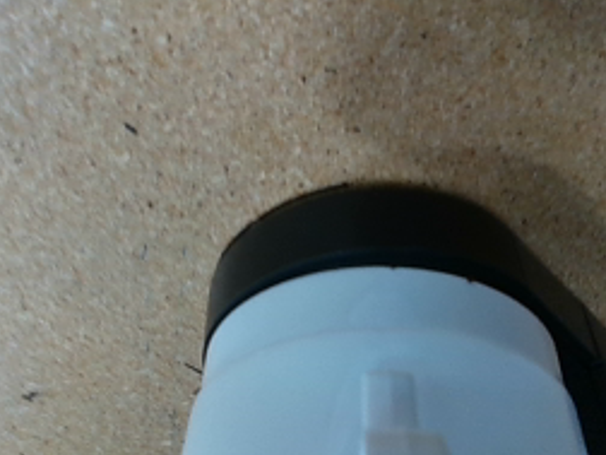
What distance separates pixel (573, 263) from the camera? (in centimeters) 26.0 centimeters
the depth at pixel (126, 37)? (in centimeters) 19.6 centimeters
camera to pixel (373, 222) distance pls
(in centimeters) 21.9 centimeters
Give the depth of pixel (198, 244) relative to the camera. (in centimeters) 25.1 centimeters
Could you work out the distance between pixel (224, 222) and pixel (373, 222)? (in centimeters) 5.3 centimeters
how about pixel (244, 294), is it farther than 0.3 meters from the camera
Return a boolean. false
